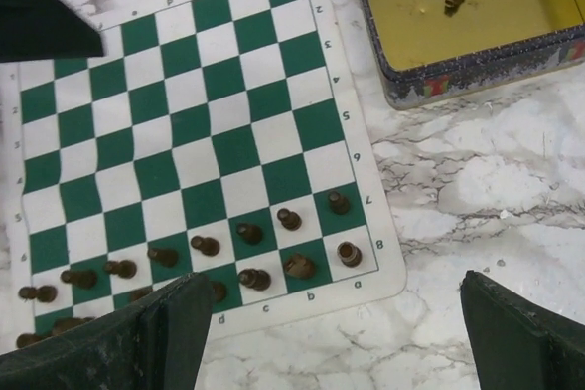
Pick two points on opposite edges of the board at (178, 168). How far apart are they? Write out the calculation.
True span ≈ 33.2 cm
Edges: (8, 209), (363, 124)
Span in pixels = √((363 − 8)² + (209 − 124)²) = 365 px
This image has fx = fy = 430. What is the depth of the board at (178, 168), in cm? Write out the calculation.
Distance from the camera = focal length × true span / span in pixels = 430 × 33.2 / 365 = 39.1 cm
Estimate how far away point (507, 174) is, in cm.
33.5
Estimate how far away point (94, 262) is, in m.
0.368
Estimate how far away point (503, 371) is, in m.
0.109
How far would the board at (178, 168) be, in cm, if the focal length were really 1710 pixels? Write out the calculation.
Distance from the camera = focal length × true span / span in pixels = 1710 × 33.2 / 365 = 155.5 cm
